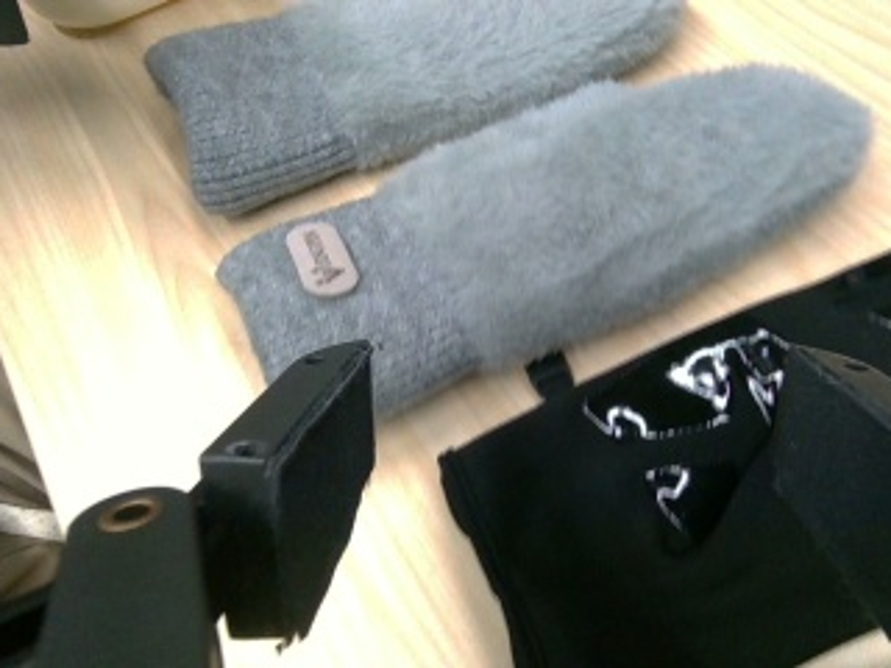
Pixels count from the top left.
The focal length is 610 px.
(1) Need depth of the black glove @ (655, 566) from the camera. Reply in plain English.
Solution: In this image, the depth of the black glove @ (655, 566) is roughly 161 mm.
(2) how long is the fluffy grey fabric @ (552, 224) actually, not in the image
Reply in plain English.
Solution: The overall length of the fluffy grey fabric @ (552, 224) works out to 213 mm.
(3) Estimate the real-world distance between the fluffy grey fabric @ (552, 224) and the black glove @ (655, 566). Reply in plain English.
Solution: In the real scene, the fluffy grey fabric @ (552, 224) and the black glove @ (655, 566) are separated by 103 mm, point to point.
